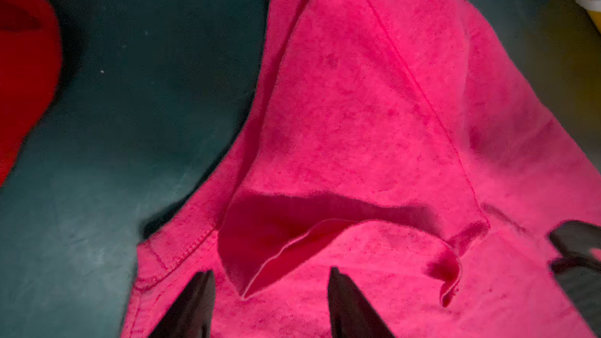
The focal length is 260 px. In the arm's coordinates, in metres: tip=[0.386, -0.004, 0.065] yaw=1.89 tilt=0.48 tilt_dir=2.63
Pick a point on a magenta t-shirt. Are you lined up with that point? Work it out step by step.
Magenta t-shirt: at (368, 97)
Spot straight below the gripper: (244, 234)
Offset right in the picture ~ 0.076 m
Offset up in the picture ~ 0.065 m
Picture right, in the arm's axes = (cos(yaw), sin(yaw)) = (cos(1.89), sin(1.89)) = (-0.314, 0.949)
Picture up, in the arm's axes = (-sin(yaw), cos(yaw)) = (-0.949, -0.314)
Move = offset right * picture right + offset up * picture up = 0.076 * (-0.314, 0.949) + 0.065 * (-0.949, -0.314) = (-0.086, 0.052) m
Goal = tip + move = (0.386, -0.004) + (-0.086, 0.052) = (0.300, 0.048) m
Distance to move = sqrt((-0.086)**2 + 0.052**2) = 0.100 m
Lined up (within 0.02 m)? 0.100 >= 0.02, so no
